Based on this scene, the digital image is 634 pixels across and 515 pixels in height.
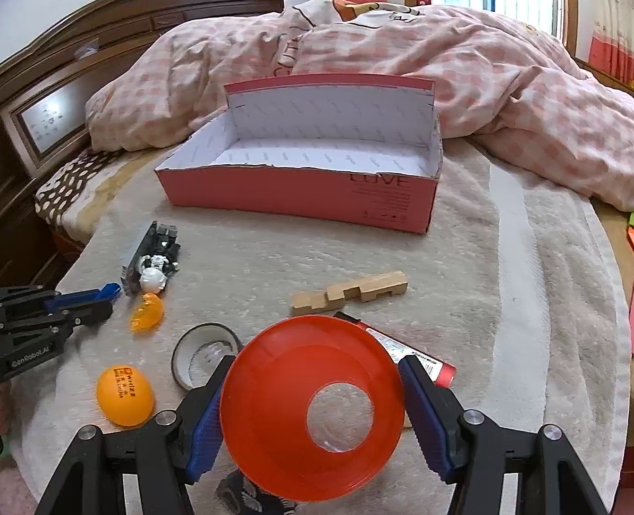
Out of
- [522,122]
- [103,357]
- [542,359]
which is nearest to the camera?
[542,359]

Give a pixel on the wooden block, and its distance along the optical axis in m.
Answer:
[350,291], 0.188 m

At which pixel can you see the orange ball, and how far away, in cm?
[124, 395], 12.5 cm

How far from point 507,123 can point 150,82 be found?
1.977 feet

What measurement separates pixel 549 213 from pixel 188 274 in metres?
0.363

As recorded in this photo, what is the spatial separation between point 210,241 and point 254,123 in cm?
21.8

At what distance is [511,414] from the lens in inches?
4.90

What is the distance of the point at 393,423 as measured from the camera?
88 mm

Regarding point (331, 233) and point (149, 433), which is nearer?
point (149, 433)

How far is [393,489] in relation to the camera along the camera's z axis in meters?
0.109

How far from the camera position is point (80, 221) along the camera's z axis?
399 millimetres

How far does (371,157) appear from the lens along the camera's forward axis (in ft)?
1.036

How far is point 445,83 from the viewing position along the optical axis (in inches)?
11.02

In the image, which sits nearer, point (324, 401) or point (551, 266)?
point (324, 401)

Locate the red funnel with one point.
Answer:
(312, 407)

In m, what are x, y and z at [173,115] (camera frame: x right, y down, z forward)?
(-0.268, -0.271, 0.450)

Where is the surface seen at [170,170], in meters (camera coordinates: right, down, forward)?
(-0.151, -0.092, 0.263)

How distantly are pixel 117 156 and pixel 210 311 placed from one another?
1.971 feet

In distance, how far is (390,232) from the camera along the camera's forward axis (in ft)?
0.768

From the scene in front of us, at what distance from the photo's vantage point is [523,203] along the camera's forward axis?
0.256 meters
